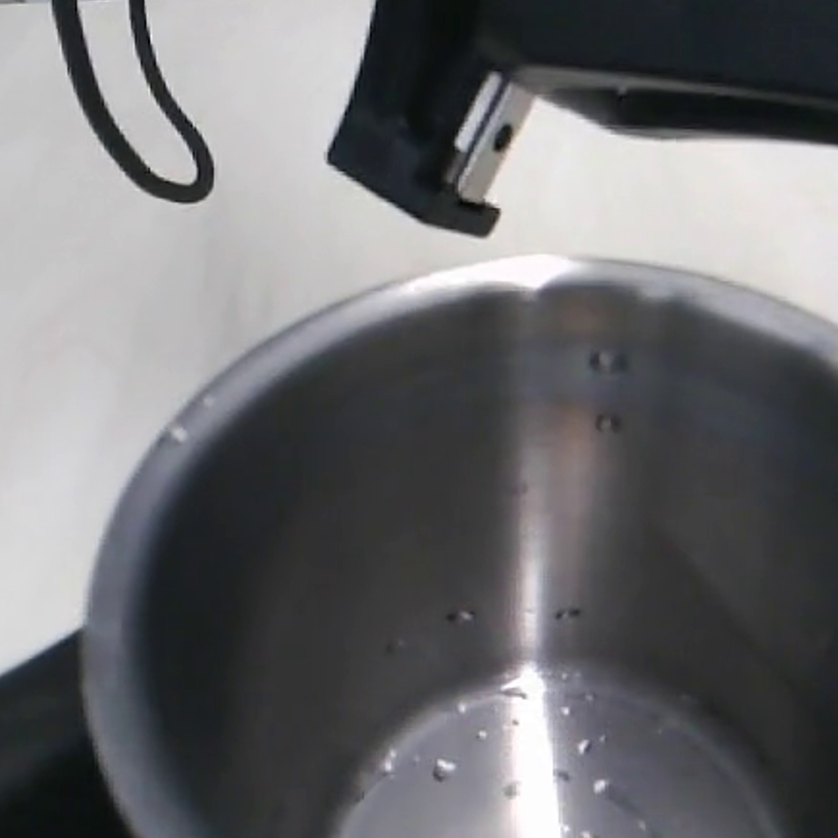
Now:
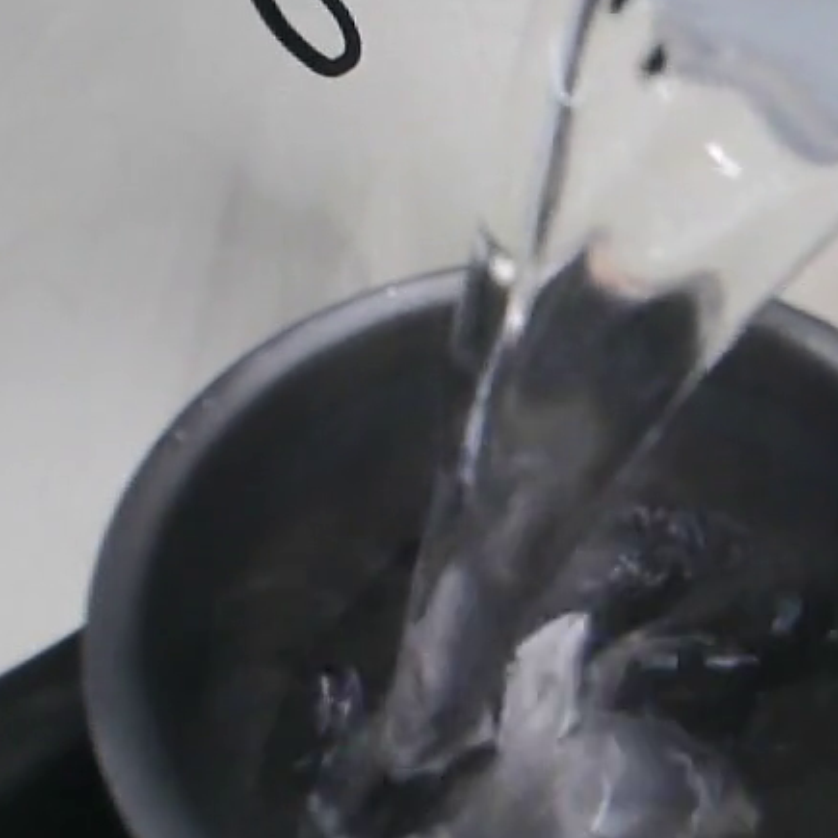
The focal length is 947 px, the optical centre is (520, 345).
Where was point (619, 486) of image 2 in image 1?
moved
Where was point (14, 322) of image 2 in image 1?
[64, 377]
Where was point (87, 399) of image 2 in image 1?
[129, 451]
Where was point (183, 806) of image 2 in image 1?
on the gripper
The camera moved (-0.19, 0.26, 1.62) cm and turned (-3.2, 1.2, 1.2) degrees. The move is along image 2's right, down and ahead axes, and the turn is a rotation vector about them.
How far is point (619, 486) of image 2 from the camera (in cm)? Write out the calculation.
Match in image 1: it moved, so can't triangulate
Depth ~ 10.4 cm
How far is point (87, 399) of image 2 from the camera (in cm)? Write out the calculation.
Match in image 1: (129, 451)
Lens distortion: small
With the camera's turn undone = (129, 451) rotated by (3.2, -1.2, -1.2) degrees = (109, 407)
Disparity in x = 109 - 87 = 22 px
Pixels from centre = 109 - 520 = -411 px
Depth = (focal length * move right - pixels from centre * move ahead) / disparity = (947 * (-0.19) - (-411) * 1.62) / 22 = (-179.93 - (-665.82)) / 22 = 485.89 / 22 = 22.1 cm
